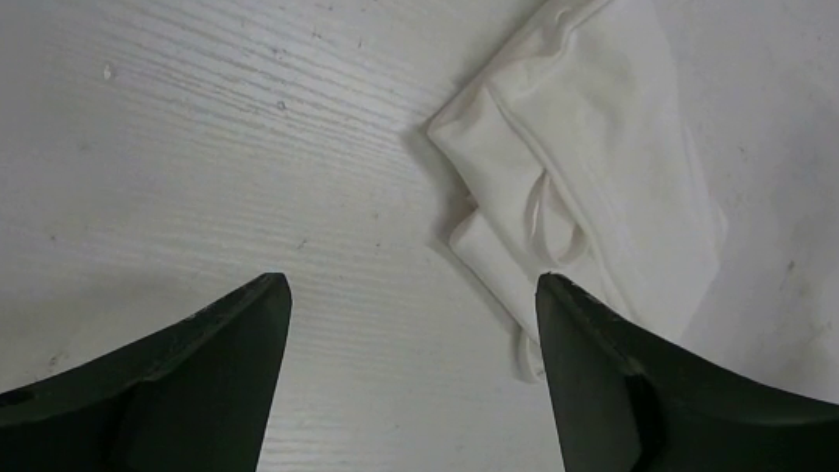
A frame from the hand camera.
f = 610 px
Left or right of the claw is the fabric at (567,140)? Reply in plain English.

Going by the photo, right.

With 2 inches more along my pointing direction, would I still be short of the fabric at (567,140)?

yes

